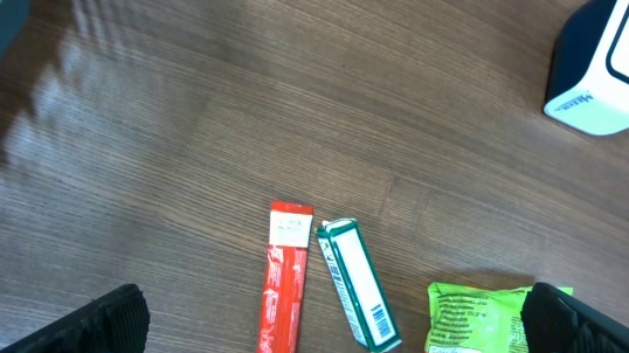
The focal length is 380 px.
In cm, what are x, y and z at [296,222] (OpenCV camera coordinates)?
(-1.3, 3.5, 29.1)

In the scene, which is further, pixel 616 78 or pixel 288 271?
pixel 616 78

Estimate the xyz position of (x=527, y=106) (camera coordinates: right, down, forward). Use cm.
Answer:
(21.7, -7.1, 37.0)

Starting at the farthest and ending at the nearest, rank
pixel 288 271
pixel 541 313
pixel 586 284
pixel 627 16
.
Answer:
pixel 586 284
pixel 627 16
pixel 288 271
pixel 541 313

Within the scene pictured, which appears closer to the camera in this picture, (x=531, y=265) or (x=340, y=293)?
(x=340, y=293)

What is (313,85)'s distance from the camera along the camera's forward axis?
1.047 feet

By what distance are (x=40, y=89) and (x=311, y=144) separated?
0.639ft

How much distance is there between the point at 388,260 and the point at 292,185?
0.10 meters

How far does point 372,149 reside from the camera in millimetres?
324

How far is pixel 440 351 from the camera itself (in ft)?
0.97

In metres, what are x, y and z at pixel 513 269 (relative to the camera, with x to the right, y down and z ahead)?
(0.185, 0.086, 0.341)

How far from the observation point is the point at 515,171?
356 millimetres

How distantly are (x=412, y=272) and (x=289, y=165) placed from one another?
137 millimetres

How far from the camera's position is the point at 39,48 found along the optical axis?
27.5 cm

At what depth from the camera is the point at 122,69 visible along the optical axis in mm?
286

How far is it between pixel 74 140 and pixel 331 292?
21.6 centimetres

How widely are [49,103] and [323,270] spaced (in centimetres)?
23.0

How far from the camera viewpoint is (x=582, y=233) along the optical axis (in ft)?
1.20

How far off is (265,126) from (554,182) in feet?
0.95

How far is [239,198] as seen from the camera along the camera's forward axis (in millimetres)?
293

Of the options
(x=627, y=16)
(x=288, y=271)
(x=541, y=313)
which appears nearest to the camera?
(x=541, y=313)

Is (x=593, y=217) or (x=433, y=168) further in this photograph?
(x=593, y=217)

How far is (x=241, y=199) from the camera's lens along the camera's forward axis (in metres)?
0.29
